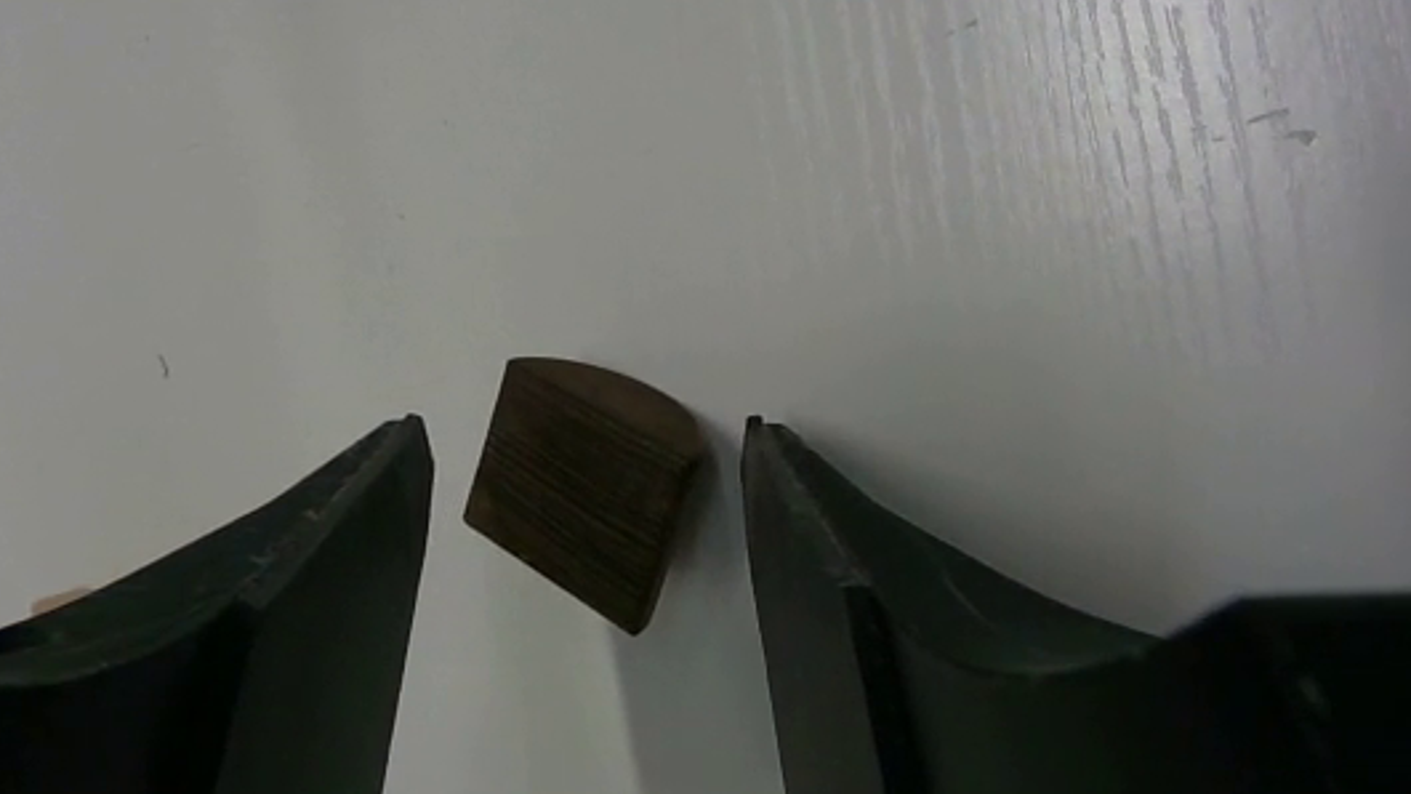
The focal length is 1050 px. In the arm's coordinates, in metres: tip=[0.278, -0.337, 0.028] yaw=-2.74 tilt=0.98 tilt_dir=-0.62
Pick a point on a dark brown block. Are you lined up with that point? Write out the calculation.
Dark brown block: pixel (592, 456)
Spot straight below the gripper: (590, 450)
Offset right in the image ≈ 0.000 m
Offset up in the image ≈ -0.001 m
Image right, in the arm's axes = (cos(yaw), sin(yaw)) = (cos(-2.74), sin(-2.74)) = (-0.920, -0.391)
Image up, in the arm's axes = (-sin(yaw), cos(yaw)) = (0.391, -0.920)
Move = offset right × image right + offset up × image up = 0.000 × (-0.920, -0.391) + (-0.001) × (0.391, -0.920) = (0.000, 0.001) m
New position = tip + move = (0.278, -0.337) + (0.000, 0.001) = (0.278, -0.336) m
Distance to move = √(0.000² + 0.001²) = 0.001 m
Lined up (within 0.02 m)? 0.001 < 0.02, so yes
